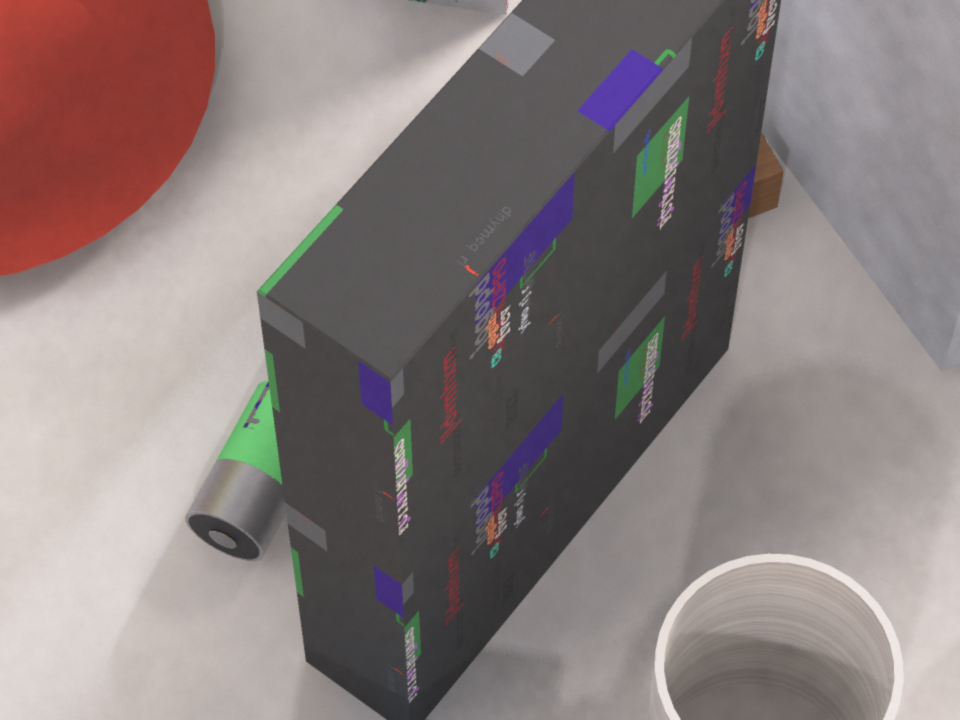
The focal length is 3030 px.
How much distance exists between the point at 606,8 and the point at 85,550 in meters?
0.344

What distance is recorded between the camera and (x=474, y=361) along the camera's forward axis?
92.3 cm

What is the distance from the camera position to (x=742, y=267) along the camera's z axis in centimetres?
121.0

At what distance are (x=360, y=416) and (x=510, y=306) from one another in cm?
5.9

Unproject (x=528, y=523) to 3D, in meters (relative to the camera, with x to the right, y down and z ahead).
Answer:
(0.017, 0.058, 1.085)

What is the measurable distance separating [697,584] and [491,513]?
0.245 feet

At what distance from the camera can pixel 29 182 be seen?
1224 millimetres

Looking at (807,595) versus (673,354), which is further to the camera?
(673,354)

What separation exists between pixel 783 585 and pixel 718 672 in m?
0.076

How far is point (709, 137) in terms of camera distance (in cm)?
100.1

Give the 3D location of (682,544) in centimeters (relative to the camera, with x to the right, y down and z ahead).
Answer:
(7.7, 7.0, 115.3)

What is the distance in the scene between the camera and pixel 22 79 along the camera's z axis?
1.247 metres

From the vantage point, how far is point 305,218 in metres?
1.220

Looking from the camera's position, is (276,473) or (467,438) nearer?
(467,438)

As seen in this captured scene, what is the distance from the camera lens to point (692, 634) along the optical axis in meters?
1.055

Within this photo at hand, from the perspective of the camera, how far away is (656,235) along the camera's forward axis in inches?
39.90

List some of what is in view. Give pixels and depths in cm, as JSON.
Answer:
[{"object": "battery", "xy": [243, 487], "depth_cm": 112.8}]

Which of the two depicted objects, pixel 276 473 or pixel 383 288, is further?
pixel 276 473
